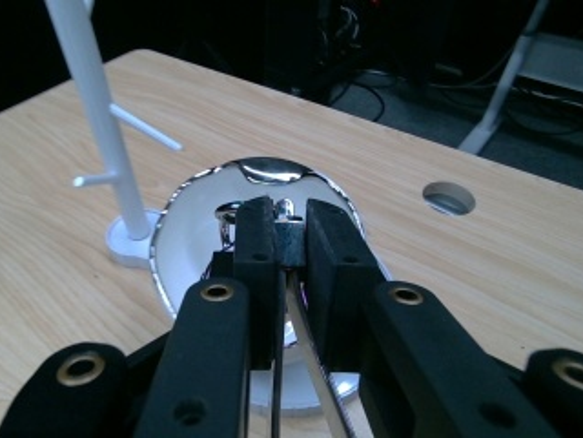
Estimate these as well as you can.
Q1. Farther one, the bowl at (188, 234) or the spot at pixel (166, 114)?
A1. the spot at pixel (166, 114)

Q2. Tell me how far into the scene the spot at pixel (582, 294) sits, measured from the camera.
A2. about 32.9 cm

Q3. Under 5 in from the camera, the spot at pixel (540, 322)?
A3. no

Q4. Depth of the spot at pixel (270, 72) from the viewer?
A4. about 159.8 cm

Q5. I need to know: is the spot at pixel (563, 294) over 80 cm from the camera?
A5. no

